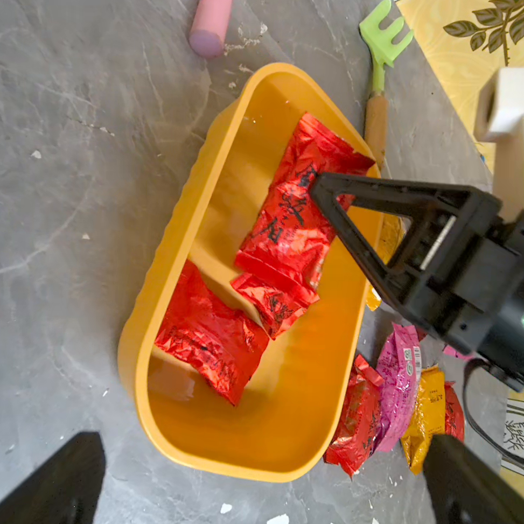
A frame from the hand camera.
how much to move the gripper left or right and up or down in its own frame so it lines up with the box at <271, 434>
You'd move 0.010 meters right and 0.142 meters down.

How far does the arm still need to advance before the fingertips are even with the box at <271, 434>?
Approximately 0.115 meters.

